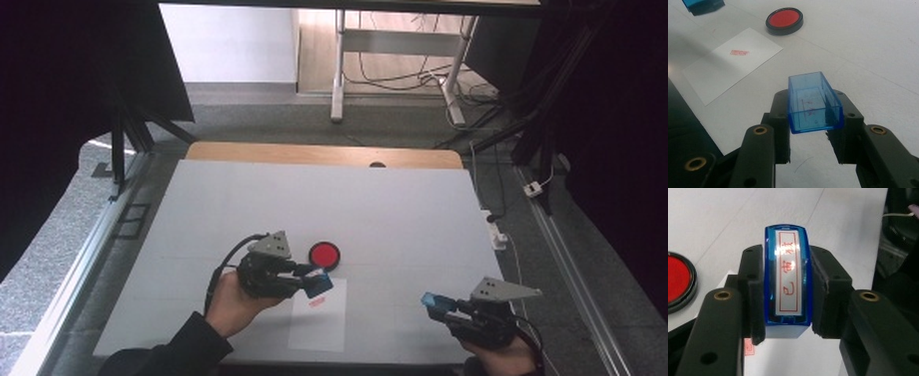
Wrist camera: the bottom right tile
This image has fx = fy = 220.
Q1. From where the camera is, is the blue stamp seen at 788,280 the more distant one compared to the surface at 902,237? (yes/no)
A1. no

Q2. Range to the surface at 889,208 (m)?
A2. The depth is 0.79 metres.

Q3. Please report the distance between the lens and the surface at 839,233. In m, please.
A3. 0.32 metres from the camera.

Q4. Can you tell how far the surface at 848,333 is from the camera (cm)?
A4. Somewhere near 8 centimetres.

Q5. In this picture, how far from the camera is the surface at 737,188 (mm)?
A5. About 313 millimetres from the camera.

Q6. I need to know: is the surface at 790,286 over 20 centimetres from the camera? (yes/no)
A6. no

